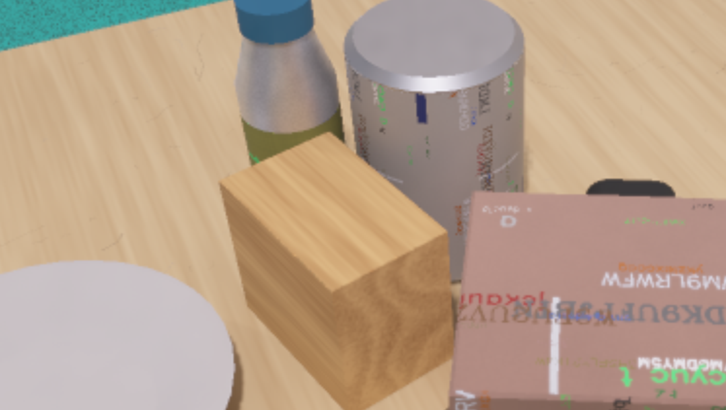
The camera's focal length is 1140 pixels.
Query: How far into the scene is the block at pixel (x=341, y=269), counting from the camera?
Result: Close to 42.3 cm.
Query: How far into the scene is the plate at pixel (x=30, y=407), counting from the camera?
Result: Close to 47.7 cm.
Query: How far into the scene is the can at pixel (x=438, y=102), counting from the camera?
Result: Close to 44.8 cm.
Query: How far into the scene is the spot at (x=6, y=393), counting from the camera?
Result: Close to 48.4 cm.
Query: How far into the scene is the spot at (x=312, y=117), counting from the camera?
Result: Close to 48.2 cm.
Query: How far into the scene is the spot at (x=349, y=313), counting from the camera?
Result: Close to 42.7 cm.
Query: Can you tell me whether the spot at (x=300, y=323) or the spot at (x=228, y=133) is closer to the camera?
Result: The spot at (x=300, y=323), it seems.
